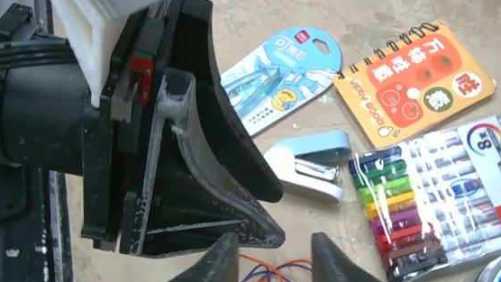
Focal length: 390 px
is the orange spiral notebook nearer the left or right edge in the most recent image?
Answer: Right.
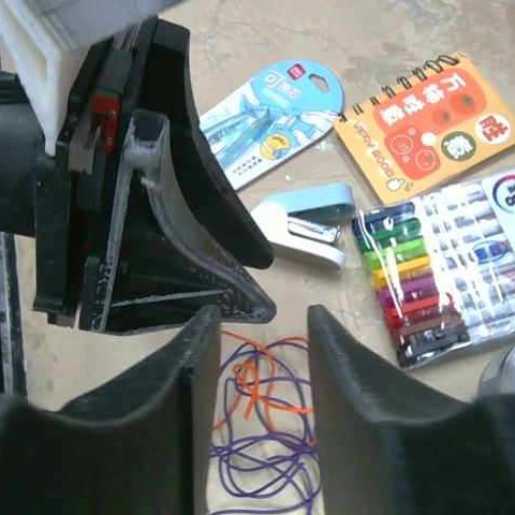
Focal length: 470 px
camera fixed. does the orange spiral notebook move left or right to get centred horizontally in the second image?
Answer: Left.
